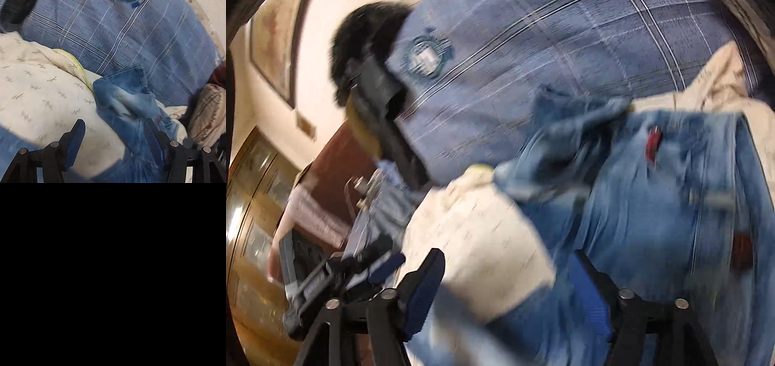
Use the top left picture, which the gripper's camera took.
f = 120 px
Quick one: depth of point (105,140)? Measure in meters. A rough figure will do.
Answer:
roughly 0.24 m
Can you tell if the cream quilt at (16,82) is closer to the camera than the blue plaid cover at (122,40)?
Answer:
yep
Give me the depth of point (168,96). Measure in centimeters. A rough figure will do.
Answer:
roughly 49 cm
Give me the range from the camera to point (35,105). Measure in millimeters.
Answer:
roughly 185 mm
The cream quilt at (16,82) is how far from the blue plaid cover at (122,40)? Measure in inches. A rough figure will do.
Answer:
roughly 13 in
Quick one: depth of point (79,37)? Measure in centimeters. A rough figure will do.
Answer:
roughly 32 cm
